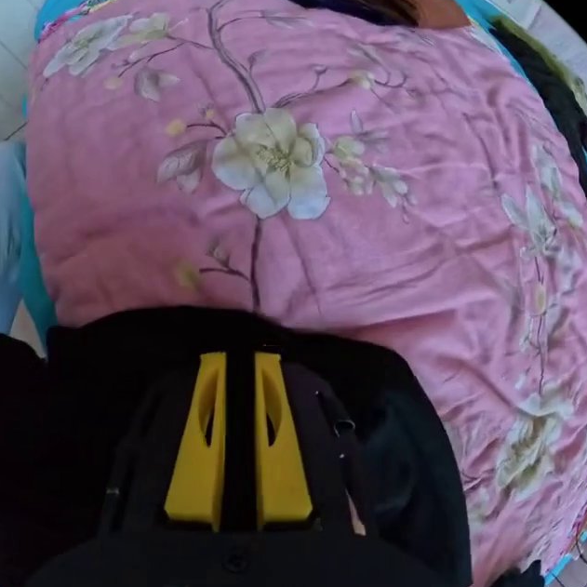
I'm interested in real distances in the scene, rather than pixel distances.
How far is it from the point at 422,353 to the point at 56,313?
32.2 cm

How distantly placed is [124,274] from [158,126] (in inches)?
5.05

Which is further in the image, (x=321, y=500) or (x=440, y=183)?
(x=440, y=183)

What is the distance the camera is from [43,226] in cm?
16.9

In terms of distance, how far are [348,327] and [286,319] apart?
4.6 cm

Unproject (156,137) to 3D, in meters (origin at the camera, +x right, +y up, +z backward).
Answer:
(-0.100, 0.133, -0.177)

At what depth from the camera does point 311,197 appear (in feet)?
0.623

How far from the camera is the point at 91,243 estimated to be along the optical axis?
0.559ft

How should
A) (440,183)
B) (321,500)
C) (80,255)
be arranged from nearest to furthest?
(321,500)
(80,255)
(440,183)

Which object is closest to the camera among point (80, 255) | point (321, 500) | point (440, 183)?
point (321, 500)

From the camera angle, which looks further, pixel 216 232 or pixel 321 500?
pixel 216 232

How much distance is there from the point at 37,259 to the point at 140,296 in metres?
0.136

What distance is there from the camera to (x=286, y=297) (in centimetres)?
18.2

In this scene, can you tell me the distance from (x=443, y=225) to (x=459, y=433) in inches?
7.42

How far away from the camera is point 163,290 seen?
0.565 feet

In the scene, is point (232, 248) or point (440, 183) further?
point (440, 183)

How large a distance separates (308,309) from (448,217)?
0.525 ft

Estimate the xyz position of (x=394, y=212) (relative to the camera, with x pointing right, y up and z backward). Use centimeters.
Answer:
(8.1, 6.6, -20.2)

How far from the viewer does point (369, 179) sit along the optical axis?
0.201 metres

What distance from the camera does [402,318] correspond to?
0.198m

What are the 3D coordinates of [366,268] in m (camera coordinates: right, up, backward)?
(0.054, 0.019, -0.193)

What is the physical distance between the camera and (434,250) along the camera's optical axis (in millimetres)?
209

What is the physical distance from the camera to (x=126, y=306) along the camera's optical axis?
17.0 centimetres
